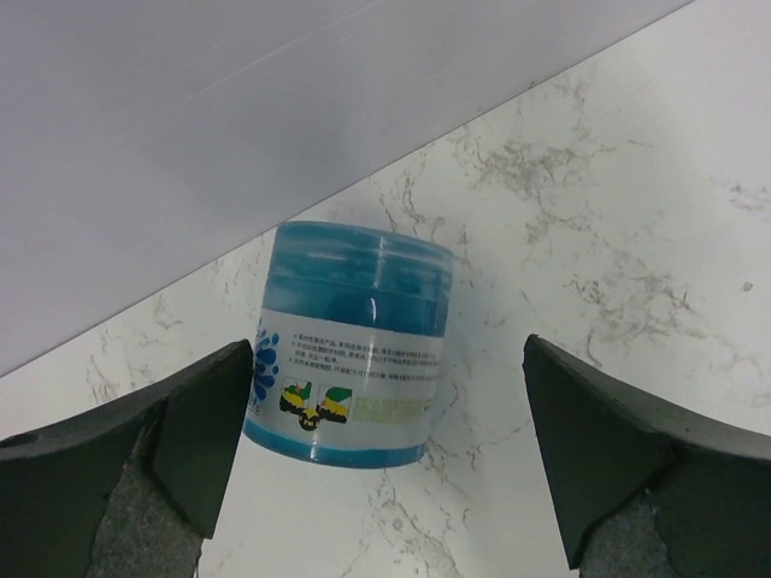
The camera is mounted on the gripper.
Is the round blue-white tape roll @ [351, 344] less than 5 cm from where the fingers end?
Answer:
yes
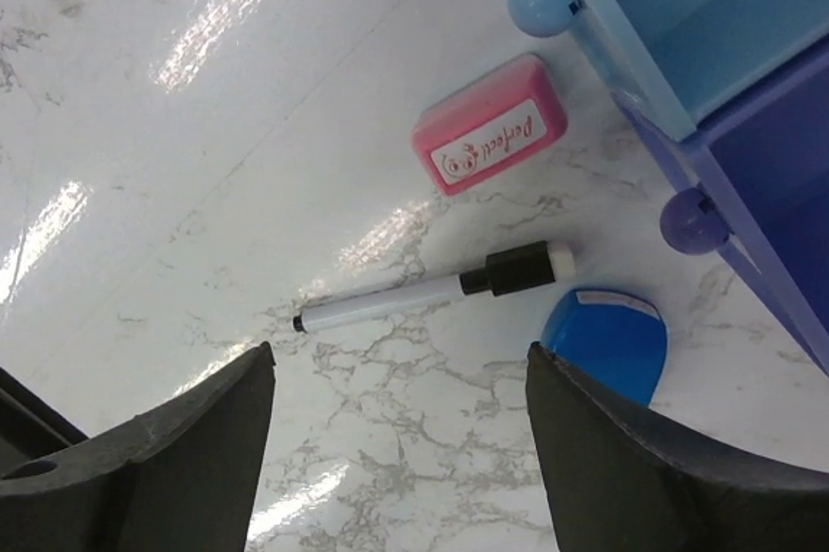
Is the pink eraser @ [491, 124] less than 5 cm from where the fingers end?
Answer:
no
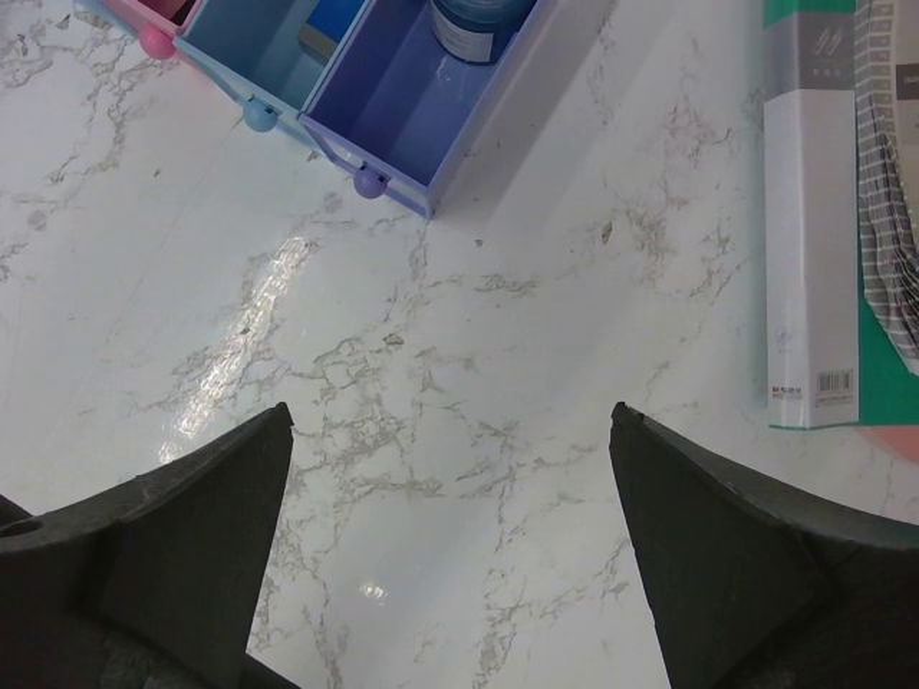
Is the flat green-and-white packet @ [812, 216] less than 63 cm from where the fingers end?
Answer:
yes
